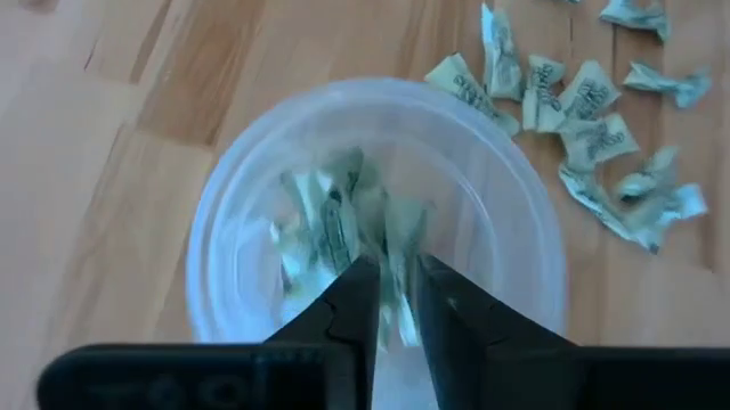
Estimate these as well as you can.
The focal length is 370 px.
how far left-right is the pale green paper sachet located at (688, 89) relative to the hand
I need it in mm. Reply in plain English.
Close to 201 millimeters right.
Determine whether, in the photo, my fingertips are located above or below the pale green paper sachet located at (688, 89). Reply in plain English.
The fingertips appear below the pale green paper sachet located at (688, 89) in the photo.
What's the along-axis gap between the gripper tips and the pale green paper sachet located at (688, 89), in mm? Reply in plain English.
It's 158 millimeters.
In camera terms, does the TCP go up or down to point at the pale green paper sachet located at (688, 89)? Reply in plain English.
Camera frame says up.
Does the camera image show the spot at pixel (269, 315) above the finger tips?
No.
